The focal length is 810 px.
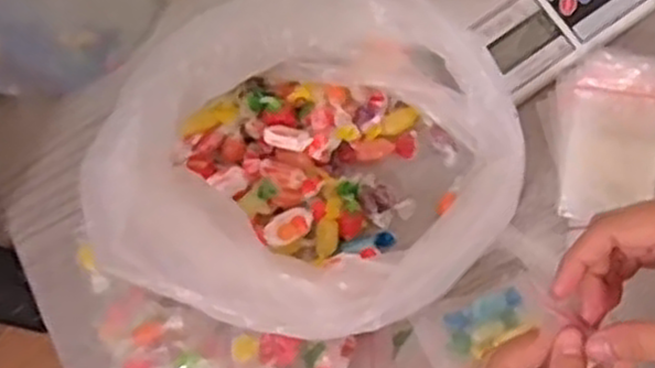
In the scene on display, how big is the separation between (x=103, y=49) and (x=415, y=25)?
275 millimetres

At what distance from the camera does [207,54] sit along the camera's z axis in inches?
17.64

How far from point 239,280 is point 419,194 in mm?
138

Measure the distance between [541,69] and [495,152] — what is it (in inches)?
3.31

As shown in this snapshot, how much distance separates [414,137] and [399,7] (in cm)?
11.0

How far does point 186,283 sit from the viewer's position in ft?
1.572

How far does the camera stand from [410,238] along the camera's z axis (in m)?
0.544

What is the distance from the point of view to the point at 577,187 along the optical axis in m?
0.507

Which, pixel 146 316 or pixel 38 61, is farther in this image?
pixel 38 61

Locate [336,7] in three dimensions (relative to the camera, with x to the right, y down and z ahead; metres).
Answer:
(0.007, -0.101, 0.472)

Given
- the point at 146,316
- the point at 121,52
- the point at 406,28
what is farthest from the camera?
the point at 121,52

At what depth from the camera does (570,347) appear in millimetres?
336

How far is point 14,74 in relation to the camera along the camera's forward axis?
65.3 cm

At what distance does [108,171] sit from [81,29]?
247 millimetres

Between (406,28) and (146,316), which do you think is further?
(146,316)

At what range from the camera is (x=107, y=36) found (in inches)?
25.94

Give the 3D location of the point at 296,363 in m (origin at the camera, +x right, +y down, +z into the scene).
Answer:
(-0.016, 0.106, 0.502)

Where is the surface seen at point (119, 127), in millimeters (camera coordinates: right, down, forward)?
(-104, -30, 452)

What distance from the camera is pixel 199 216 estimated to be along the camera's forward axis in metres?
0.499

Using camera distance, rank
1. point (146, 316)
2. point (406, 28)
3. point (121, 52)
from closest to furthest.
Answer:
1. point (406, 28)
2. point (146, 316)
3. point (121, 52)

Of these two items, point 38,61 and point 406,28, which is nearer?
point 406,28

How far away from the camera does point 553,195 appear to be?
1.700ft

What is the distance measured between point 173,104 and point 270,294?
116 millimetres
